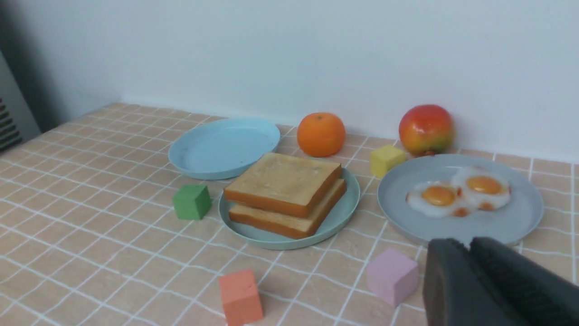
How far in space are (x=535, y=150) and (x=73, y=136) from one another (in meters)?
0.85

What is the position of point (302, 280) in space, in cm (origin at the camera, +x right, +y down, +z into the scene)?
(0.4, 11.7, 43.4)

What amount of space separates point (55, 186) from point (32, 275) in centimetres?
22.9

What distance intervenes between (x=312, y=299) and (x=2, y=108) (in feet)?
3.29

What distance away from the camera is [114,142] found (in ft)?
2.65

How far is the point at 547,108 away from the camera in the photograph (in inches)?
21.77

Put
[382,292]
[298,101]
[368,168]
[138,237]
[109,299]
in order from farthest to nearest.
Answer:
[298,101] > [368,168] > [138,237] > [109,299] > [382,292]

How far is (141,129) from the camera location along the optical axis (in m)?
0.85

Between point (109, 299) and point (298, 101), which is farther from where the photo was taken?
point (298, 101)

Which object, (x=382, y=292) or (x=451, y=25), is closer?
(x=382, y=292)

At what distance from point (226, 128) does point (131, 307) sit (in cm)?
41.4

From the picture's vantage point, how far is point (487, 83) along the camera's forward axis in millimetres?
574

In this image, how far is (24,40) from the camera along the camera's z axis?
1066mm

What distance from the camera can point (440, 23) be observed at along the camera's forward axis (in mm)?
561

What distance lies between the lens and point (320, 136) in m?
0.62

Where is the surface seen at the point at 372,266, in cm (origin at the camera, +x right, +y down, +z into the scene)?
(7.1, 9.3, 39.5)

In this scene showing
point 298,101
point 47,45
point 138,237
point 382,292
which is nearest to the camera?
point 382,292

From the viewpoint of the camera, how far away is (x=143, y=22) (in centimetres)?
82.9

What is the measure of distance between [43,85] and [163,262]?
916 millimetres

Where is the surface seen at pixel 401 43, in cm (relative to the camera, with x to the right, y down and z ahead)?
(15.0, -18.5, 60.2)

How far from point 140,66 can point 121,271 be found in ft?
1.84

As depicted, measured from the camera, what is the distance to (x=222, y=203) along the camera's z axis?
0.55m

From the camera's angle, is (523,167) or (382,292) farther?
(523,167)
